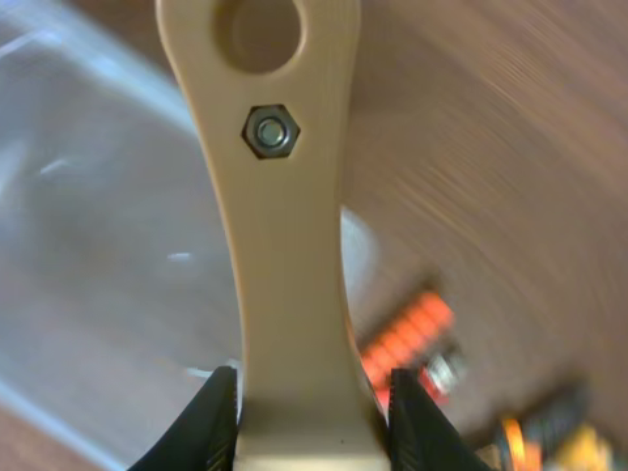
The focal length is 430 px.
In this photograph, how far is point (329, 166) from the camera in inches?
2.98

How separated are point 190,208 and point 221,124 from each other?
0.838ft

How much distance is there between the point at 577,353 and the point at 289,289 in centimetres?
31.7

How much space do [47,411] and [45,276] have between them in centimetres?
10.8

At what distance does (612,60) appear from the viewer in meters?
0.30

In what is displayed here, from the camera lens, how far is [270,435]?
8.3 cm

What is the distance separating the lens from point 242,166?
7.5cm

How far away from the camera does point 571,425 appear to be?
12.45 inches

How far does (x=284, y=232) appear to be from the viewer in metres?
0.08

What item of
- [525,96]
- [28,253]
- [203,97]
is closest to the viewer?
[203,97]

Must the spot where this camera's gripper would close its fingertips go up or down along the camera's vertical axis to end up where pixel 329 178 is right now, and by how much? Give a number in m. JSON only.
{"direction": "up", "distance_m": 0.045}

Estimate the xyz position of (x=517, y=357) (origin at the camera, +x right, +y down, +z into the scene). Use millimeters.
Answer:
(151, 91, 316)

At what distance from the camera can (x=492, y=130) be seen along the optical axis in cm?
30.6

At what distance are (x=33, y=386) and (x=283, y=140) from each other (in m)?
0.36

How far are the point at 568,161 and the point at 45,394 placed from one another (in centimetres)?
43.6

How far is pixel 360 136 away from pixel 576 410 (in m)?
0.26

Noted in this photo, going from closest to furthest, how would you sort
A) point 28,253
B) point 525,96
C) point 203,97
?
point 203,97
point 525,96
point 28,253

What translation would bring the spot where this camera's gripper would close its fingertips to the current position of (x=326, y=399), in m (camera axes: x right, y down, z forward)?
(0.004, -0.002, -0.012)

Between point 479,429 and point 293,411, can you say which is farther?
point 479,429

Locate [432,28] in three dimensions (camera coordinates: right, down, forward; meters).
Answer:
(0.085, -0.148, 0.302)

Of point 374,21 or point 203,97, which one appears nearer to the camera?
point 203,97

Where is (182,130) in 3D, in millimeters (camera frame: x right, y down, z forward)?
(-98, -78, 313)

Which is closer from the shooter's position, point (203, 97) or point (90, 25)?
point (203, 97)

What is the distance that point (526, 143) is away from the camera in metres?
0.30

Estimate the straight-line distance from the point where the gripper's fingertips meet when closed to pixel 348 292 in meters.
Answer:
0.22

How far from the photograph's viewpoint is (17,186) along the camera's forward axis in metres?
0.32

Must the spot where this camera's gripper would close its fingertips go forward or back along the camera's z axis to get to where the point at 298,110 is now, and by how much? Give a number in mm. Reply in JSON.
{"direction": "back", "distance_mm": 22}
